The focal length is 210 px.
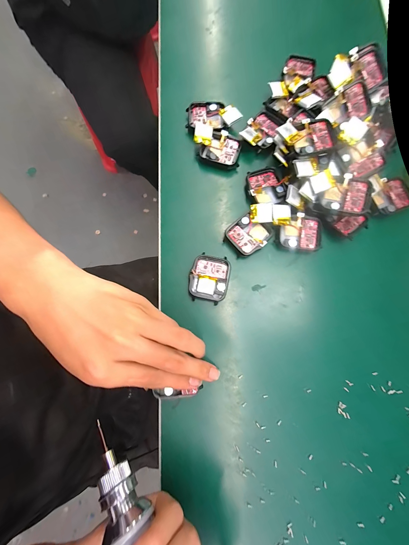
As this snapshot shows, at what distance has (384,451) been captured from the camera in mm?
194

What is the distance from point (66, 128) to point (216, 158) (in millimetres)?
1223

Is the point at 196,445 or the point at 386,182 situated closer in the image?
the point at 196,445

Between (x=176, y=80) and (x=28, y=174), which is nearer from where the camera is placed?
(x=176, y=80)

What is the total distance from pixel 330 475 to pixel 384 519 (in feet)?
0.176

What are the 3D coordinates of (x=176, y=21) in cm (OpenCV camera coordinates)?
(-4.1, -36.2, 31.0)

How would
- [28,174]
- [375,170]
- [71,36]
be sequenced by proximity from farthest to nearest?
[28,174], [71,36], [375,170]

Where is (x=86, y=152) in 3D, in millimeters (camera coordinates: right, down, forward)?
(-580, -587, 1054)

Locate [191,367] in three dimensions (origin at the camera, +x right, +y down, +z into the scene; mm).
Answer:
(-11, 79, 179)

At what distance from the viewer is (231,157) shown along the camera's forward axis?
23.9cm

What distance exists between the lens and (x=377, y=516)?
18.5 centimetres

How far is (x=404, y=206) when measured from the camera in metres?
0.227

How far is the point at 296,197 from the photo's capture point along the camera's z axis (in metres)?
0.214

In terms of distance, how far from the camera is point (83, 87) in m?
0.532

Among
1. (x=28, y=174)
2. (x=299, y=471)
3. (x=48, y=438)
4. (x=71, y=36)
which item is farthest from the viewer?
(x=28, y=174)

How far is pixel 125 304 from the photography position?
0.170 metres

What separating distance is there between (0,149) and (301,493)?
1.474 meters

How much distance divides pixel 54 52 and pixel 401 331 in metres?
0.861

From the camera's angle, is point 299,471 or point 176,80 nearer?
point 299,471

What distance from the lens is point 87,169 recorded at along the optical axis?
1051mm

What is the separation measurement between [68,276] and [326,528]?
31.0 cm

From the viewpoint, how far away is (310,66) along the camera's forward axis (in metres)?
0.258

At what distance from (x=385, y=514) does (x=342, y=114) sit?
379 mm
